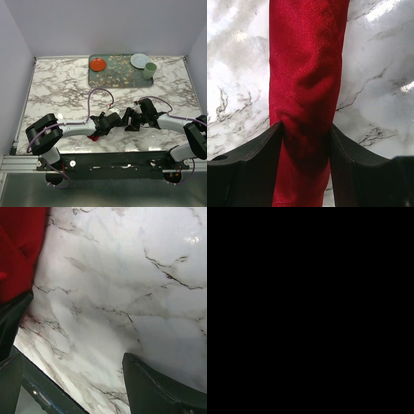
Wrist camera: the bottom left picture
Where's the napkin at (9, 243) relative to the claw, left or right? Left.
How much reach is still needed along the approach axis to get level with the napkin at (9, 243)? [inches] 2.1 in.
